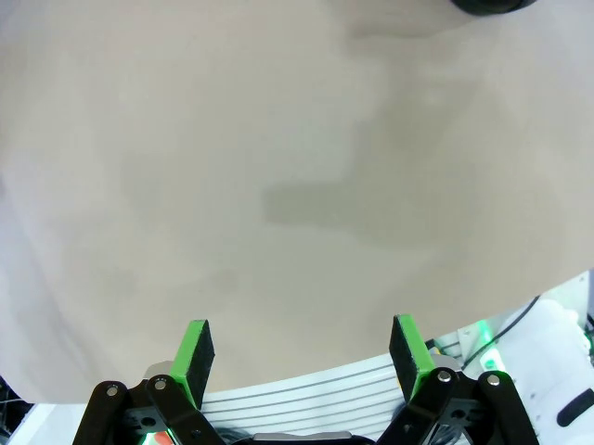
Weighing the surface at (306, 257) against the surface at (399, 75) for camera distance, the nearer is the surface at (399, 75).
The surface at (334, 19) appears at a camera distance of 206 millimetres.
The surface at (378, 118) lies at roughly 231 millimetres from the camera.
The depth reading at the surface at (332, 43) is 213 millimetres.
